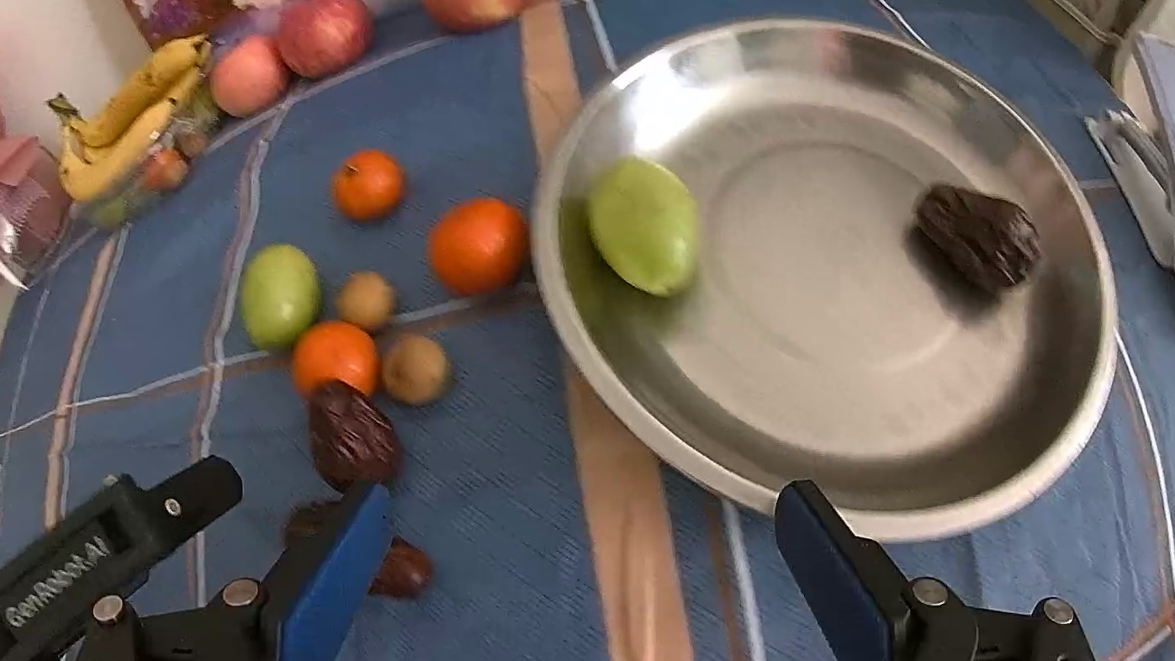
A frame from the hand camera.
(1) Which direction, left or right from the camera's perspective, does the dark wrinkled date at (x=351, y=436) travel if someone pushes it directly away from the green fruit at (x=641, y=208)?
Solution: left
(2) Does the dark wrinkled date come before or after the image centre in a left-to-right scan?
Solution: before
(3) Tearing strips off a print of this image starting at its bottom, which of the dark wrinkled date or the green fruit at (x=641, y=208) is torn away first?
Solution: the dark wrinkled date
(4) With y pointing up, when moving the mouse from the green fruit at (x=641, y=208) to the dark wrinkled date, is the vertical offset positive or negative?
Solution: negative
